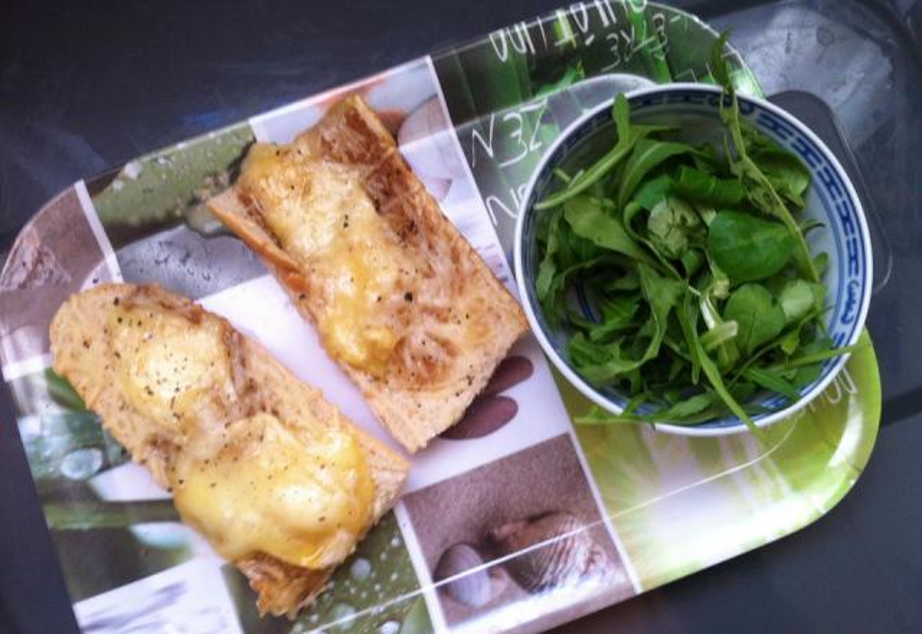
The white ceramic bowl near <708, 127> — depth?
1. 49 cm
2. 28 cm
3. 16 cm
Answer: 1
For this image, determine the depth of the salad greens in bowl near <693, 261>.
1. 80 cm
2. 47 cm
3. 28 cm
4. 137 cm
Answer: 2
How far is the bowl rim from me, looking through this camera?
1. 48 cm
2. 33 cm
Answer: 1
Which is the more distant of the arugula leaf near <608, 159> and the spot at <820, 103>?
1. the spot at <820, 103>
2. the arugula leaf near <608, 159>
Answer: 1
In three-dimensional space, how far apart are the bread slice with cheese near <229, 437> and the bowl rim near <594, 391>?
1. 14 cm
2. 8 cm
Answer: 1
